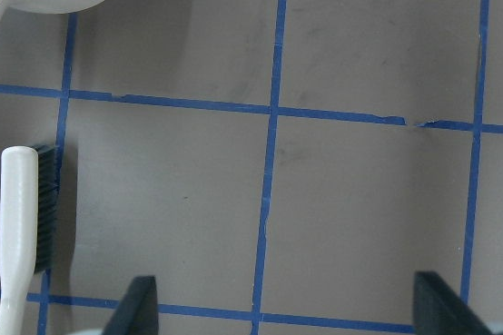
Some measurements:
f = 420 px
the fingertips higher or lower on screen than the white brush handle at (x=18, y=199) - lower
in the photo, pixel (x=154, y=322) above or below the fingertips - below
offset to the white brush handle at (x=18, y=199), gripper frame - 25.5 cm left, 3.8 cm down and 27.3 cm forward
